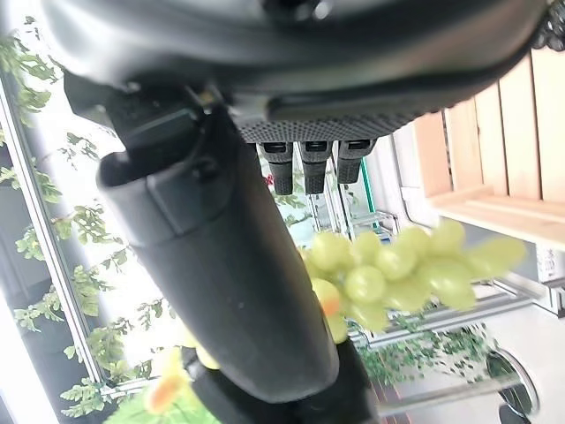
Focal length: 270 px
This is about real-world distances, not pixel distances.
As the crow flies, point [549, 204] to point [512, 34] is 52.7 cm.
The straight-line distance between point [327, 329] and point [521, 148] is 54.6 cm.
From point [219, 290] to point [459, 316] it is 121.5 cm.
